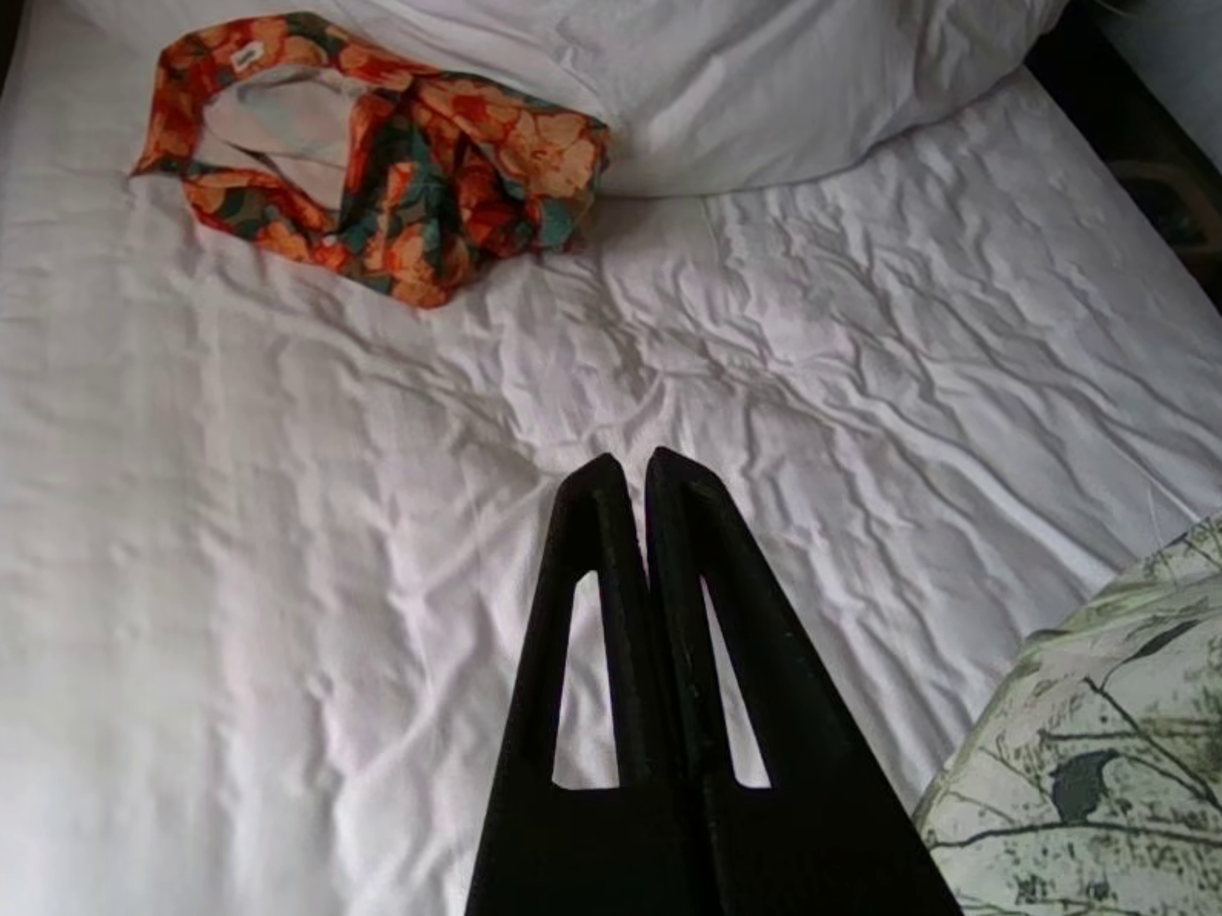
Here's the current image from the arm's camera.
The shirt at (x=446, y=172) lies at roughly 85 cm from the camera.
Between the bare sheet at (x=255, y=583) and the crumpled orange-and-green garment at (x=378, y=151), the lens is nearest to the bare sheet.
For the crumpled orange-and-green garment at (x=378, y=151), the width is 20 cm.
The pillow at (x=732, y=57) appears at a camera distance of 91 cm.
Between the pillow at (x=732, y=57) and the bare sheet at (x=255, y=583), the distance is 64 cm.
